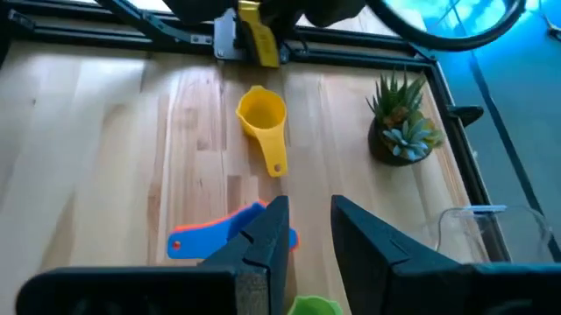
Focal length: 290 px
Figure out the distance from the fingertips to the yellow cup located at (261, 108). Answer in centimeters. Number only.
36.5
